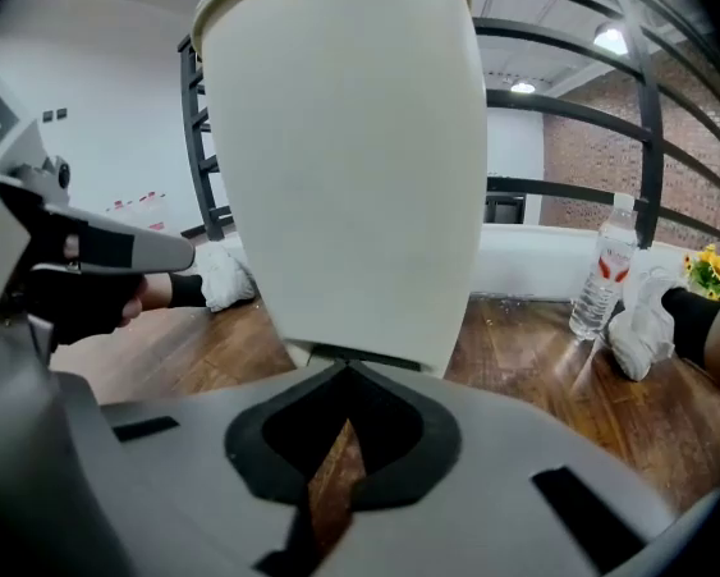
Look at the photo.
**Depth of the spot at pixel (422,265) from the viewer? Measure in millimeters. No need to be exact.**
around 111 mm

**nearer the camera? the spot at pixel (218,213) or the spot at pixel (342,283)**
the spot at pixel (342,283)

**For this image, determine the depth of the spot at pixel (345,246). Measure in millimeters. No need to be exact.**
around 103 mm

**Could you work out the distance between the spot at pixel (342,283) and the spot at pixel (179,317)? Measure in millimeters. No need to be exact.**
around 502 mm

